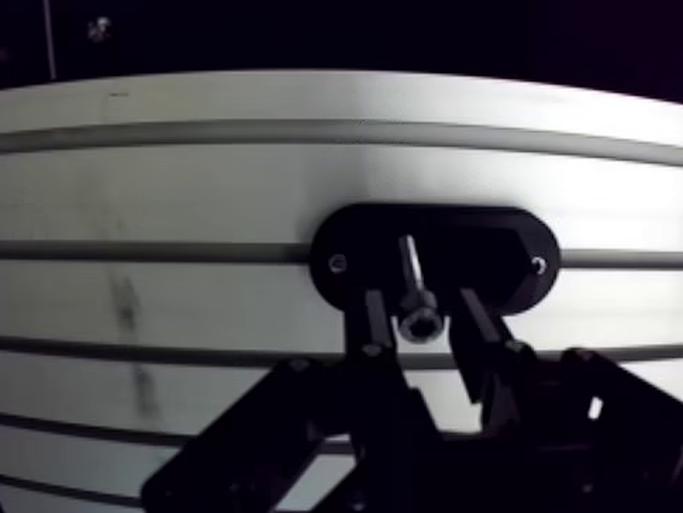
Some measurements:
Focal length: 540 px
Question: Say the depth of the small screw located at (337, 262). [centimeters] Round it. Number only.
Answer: 21

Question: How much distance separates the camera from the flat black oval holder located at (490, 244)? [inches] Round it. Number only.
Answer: 8

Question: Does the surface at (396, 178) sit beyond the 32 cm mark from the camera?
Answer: No

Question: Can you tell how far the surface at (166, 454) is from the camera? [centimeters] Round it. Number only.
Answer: 26

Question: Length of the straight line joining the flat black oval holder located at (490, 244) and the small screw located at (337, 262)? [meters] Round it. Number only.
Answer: 0.06

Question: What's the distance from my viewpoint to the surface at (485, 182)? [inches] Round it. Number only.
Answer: 8

